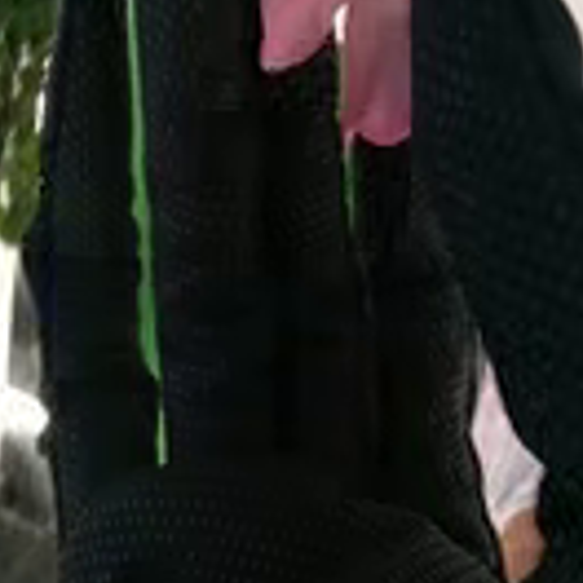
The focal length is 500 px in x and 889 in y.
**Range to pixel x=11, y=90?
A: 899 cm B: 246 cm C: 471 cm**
B

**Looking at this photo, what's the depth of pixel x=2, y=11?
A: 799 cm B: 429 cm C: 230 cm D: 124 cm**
C

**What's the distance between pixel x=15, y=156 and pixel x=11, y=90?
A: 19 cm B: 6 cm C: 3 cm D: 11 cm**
A

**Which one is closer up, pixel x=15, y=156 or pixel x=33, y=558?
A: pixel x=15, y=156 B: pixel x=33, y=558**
A

